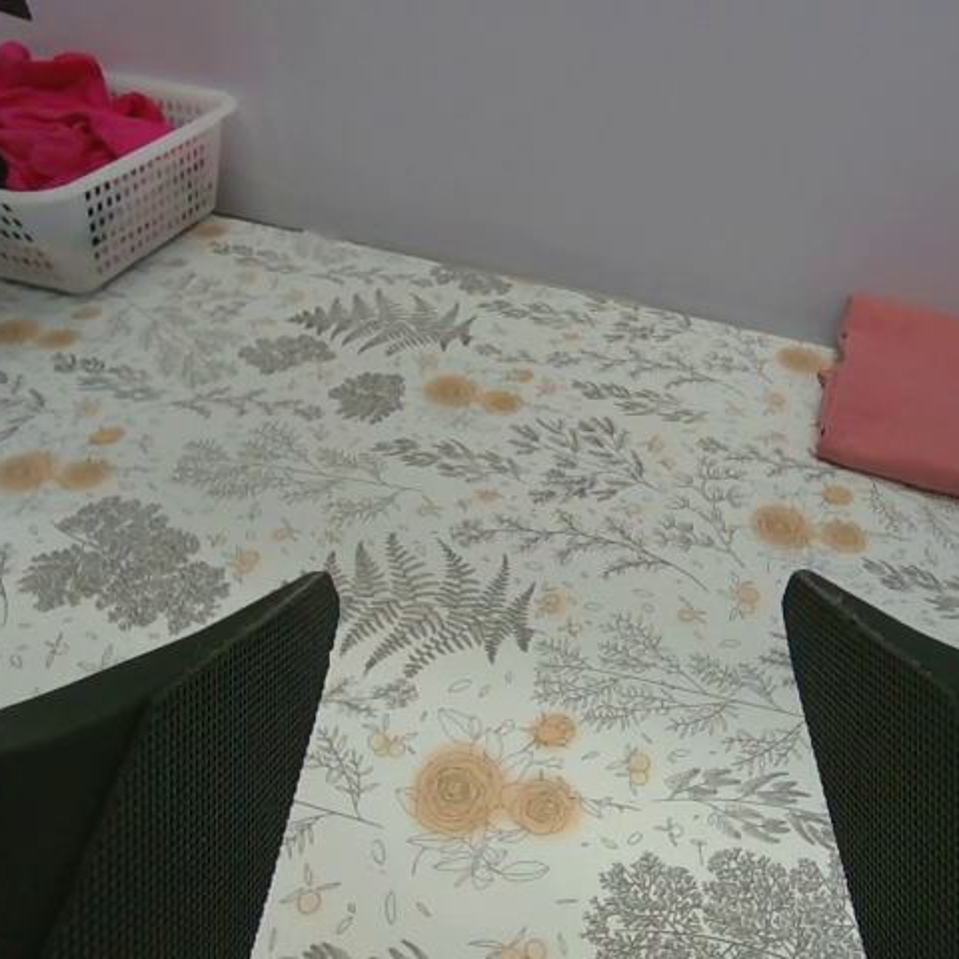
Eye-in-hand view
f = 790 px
Q: Along the approach direction, how far is the floral cloth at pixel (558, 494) past the fingertips in m? No need to be exact. Number only.
A: 0.25
